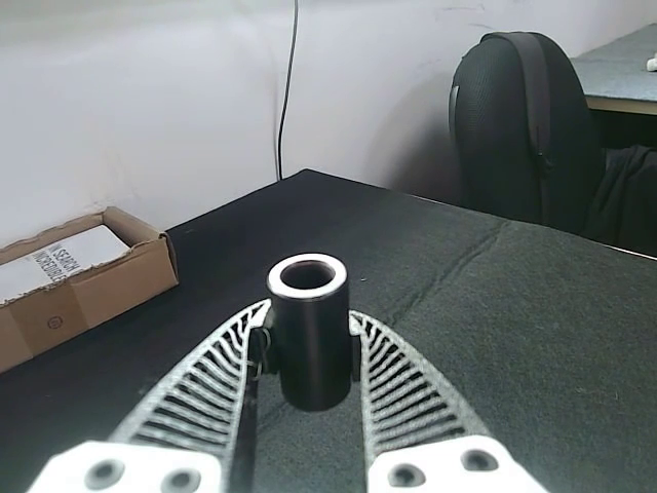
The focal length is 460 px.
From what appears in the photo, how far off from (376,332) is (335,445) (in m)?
0.180

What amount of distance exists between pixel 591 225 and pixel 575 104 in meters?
0.259

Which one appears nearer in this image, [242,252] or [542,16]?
[242,252]

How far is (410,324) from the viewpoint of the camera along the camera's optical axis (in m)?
0.363

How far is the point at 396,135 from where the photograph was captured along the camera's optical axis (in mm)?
794

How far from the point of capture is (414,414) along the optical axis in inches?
3.59

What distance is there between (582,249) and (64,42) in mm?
518

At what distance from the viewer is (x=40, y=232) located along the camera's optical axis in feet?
1.470

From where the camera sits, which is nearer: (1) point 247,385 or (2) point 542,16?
(1) point 247,385

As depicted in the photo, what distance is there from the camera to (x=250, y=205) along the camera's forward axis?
0.597 m

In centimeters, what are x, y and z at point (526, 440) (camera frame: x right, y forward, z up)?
(10.5, 26.4, -11.0)

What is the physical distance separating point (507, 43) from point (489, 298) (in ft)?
1.569

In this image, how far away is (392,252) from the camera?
464 mm

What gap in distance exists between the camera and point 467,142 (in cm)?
65.6

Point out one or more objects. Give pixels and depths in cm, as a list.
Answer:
- black chair (524, 114): 71.1 cm
- white wall (155, 91): 49.4 cm

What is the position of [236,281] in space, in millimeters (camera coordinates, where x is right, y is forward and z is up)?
(-99, 439, -33)

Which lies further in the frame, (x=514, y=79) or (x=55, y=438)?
(x=514, y=79)

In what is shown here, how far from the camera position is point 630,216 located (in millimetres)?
917
